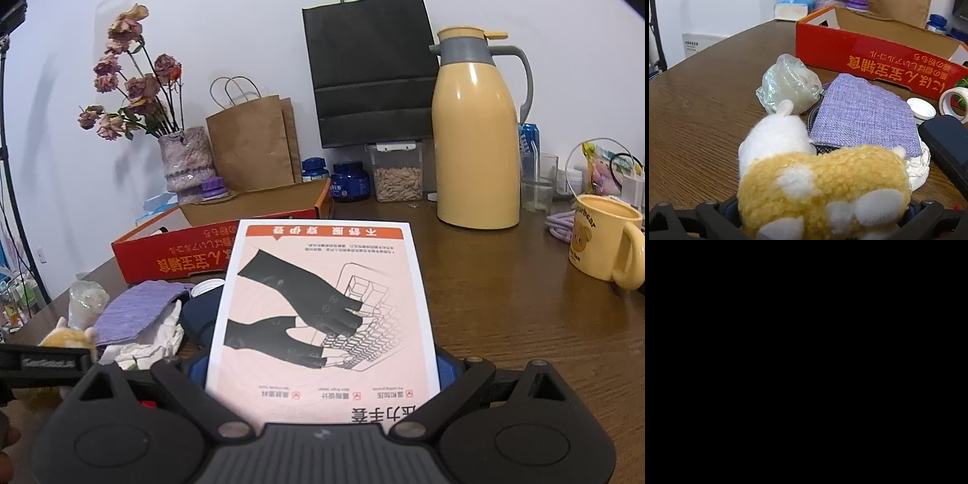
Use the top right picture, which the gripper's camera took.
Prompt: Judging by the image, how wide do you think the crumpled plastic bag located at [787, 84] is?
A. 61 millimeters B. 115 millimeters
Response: A. 61 millimeters

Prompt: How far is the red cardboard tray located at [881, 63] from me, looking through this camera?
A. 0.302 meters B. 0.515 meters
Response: A. 0.302 meters

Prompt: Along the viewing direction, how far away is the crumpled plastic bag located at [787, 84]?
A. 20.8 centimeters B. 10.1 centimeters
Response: A. 20.8 centimeters

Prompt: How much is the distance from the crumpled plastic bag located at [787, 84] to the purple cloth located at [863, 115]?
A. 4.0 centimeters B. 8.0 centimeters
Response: B. 8.0 centimeters

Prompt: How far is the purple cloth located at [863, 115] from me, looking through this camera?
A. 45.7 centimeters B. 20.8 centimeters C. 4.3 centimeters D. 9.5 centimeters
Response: B. 20.8 centimeters

